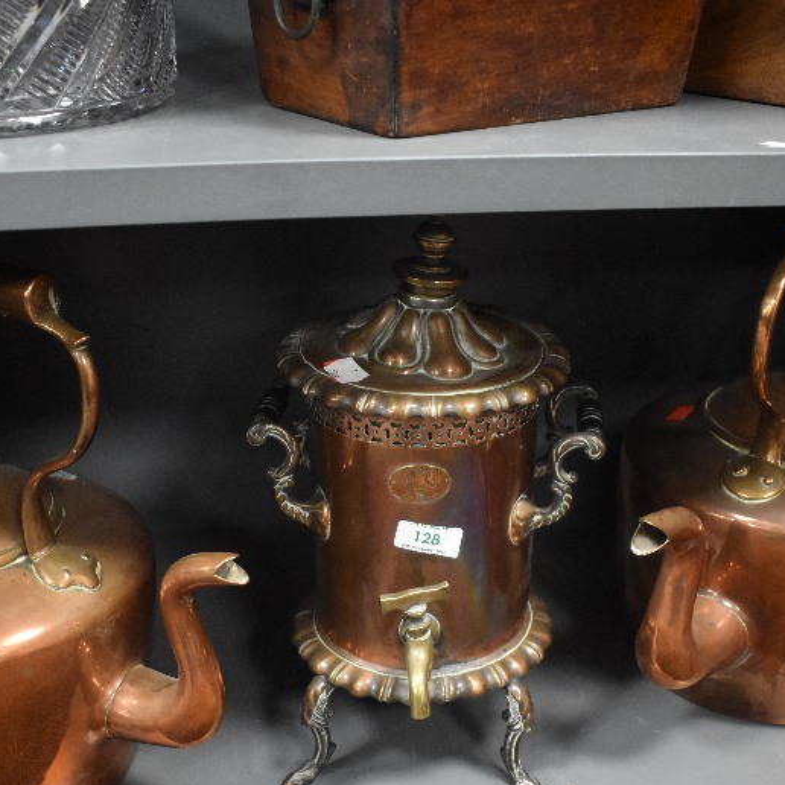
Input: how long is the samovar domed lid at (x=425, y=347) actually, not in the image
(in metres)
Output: 0.152 m.
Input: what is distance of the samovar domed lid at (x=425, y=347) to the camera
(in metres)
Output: 0.751 m.
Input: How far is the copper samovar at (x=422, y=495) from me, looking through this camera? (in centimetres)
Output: 76.3 cm.
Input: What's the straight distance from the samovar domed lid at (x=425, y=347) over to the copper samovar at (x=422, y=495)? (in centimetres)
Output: 8.1 cm.
